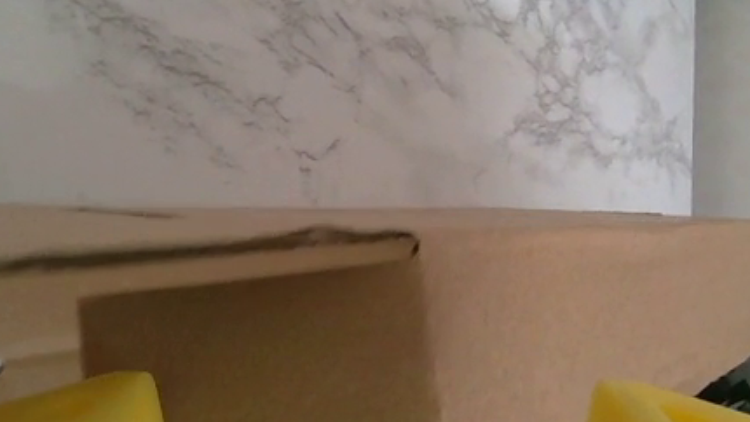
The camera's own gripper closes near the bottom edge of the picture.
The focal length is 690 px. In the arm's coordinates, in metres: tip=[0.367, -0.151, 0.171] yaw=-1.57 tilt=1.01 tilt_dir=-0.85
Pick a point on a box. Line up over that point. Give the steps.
Box: pixel (377, 377)
Where the gripper would land: (319, 400)
Offset right in the picture ≈ 0.008 m
Offset up in the picture ≈ 0.003 m
Picture right, in the arm's axes = (cos(yaw), sin(yaw)) = (cos(-1.57), sin(-1.57)) = (0.001, -1.000)
Picture up, in the arm's axes = (-sin(yaw), cos(yaw)) = (1.000, 0.001)
Move = offset right × picture right + offset up × picture up = 0.008 × (0.001, -1.000) + 0.003 × (1.000, 0.001) = (0.003, -0.008) m
New position = tip + move = (0.367, -0.151) + (0.003, -0.008) = (0.370, -0.159) m
Distance to move = √(0.003² + (-0.008)²) = 0.009 m
Lined up before moving (within 0.02 m)? 0.009 < 0.02, so yes
